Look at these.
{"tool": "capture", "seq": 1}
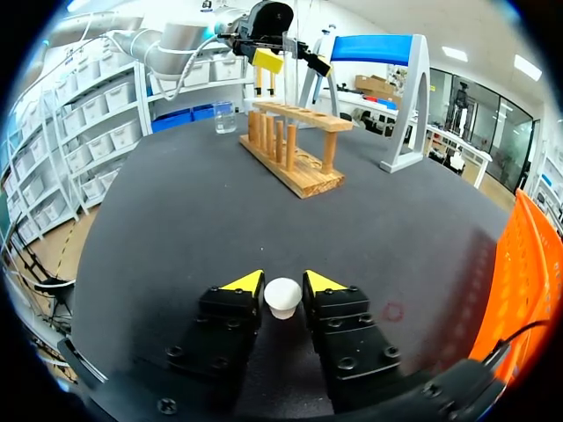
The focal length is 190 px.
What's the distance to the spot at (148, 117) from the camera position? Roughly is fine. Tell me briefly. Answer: Roughly 126 cm from the viewpoint.
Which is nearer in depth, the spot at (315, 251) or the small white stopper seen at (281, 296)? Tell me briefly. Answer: The small white stopper seen at (281, 296).
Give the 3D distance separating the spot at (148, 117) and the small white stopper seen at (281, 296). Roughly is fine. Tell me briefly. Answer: I get 197 cm.
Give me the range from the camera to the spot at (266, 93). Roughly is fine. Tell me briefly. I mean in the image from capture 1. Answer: That's 219 cm.
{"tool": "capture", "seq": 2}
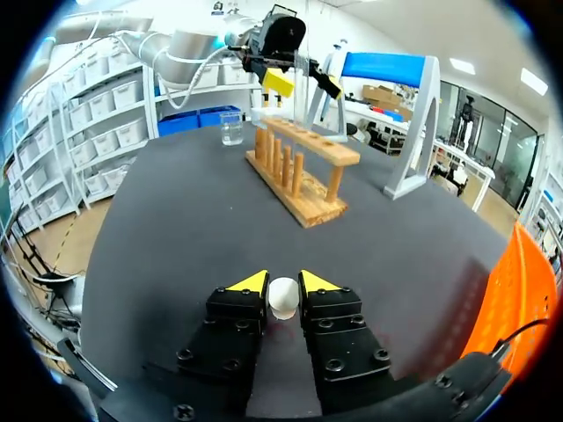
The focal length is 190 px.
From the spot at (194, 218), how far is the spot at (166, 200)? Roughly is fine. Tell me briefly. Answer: roughly 8 cm
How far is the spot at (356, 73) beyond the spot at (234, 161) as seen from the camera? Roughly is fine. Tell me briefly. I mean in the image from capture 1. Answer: Around 236 cm deeper.
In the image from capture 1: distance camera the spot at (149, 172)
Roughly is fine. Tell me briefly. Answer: Close to 28 cm.
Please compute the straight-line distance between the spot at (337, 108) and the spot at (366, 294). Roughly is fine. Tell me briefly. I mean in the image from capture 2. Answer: Looks like 253 cm.
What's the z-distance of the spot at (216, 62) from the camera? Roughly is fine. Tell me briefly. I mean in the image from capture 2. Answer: Roughly 132 cm from the viewpoint.
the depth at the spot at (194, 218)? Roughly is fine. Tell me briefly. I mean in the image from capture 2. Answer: That's 22 cm.
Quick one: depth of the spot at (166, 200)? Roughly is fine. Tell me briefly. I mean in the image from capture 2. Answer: 25 cm from the camera.
